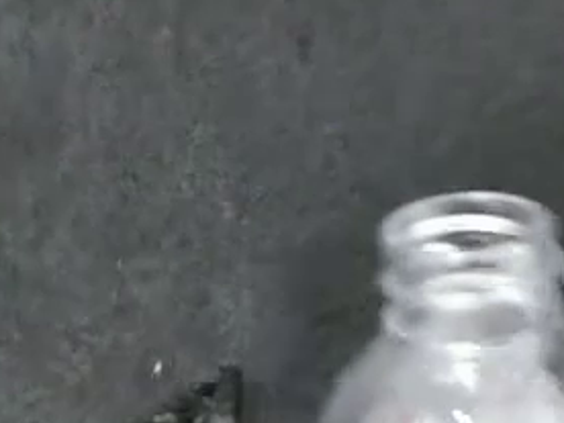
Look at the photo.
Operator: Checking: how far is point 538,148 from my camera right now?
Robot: It's about 12.0 cm away.
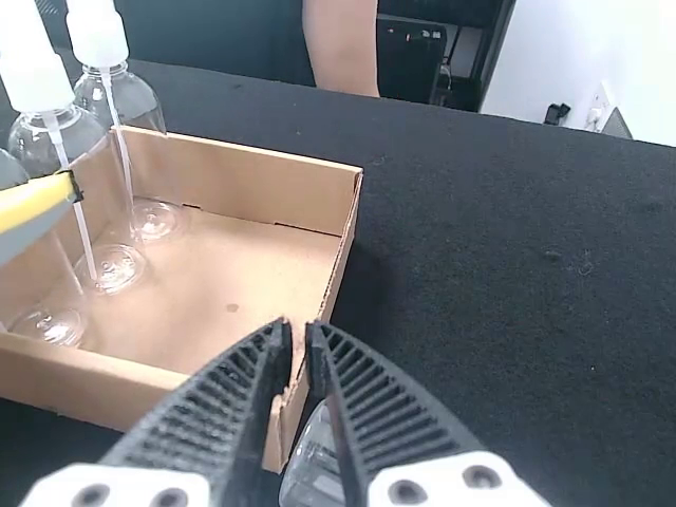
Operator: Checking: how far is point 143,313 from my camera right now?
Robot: It's about 24.8 cm away.
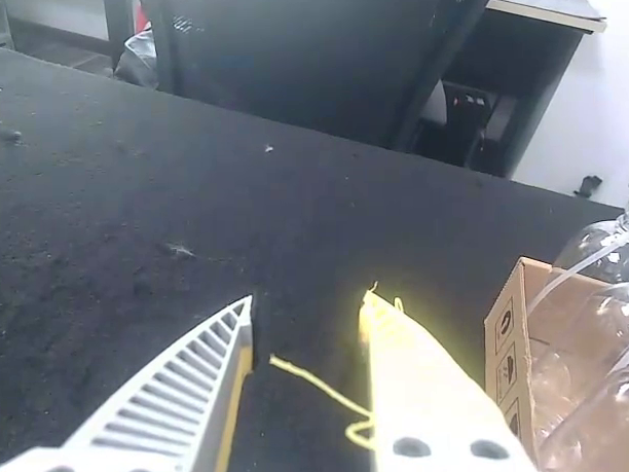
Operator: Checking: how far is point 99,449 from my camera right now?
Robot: It's about 7.3 cm away.
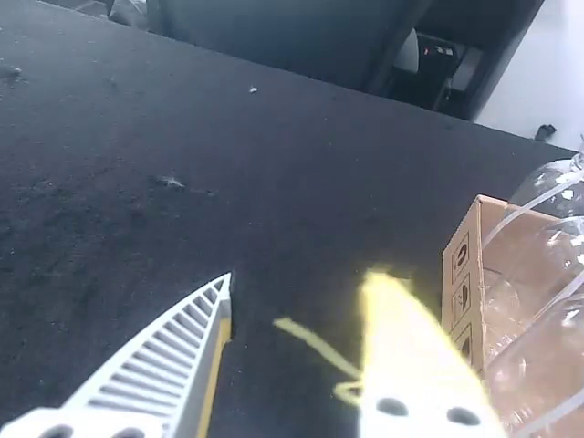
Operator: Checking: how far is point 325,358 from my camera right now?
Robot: It's about 21.6 cm away.
